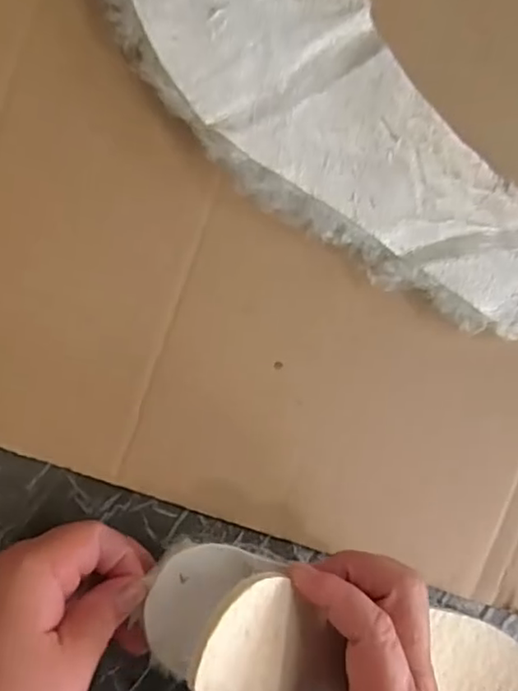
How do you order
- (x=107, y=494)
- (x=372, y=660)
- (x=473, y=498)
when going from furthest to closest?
(x=473, y=498), (x=107, y=494), (x=372, y=660)

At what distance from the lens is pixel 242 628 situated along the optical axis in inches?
9.52

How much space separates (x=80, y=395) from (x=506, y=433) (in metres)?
0.23

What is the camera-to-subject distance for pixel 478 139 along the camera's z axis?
37.4 cm

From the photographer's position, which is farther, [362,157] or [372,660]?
[362,157]

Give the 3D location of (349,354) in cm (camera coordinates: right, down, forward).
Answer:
(4.7, 0.6, 34.0)

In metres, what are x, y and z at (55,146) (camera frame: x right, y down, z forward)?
(-0.101, -0.097, 0.310)

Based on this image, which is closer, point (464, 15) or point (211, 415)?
point (211, 415)

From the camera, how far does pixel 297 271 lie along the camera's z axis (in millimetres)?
331

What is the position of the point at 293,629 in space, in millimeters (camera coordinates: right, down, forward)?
(15, 125, 264)

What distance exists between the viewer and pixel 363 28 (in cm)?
33.0

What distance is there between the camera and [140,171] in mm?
317

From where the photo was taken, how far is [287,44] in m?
0.32

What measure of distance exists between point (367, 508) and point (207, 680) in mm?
136

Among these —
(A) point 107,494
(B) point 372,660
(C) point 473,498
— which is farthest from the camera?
(C) point 473,498

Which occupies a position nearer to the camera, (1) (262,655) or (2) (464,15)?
(1) (262,655)

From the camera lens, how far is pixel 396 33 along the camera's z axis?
35.5cm

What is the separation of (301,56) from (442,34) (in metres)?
0.09

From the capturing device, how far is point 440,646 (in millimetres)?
331

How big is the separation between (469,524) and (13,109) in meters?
0.32

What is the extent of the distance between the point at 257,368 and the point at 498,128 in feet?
0.62

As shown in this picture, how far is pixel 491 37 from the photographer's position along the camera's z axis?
1.201ft

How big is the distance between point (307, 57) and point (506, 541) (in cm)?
27.6
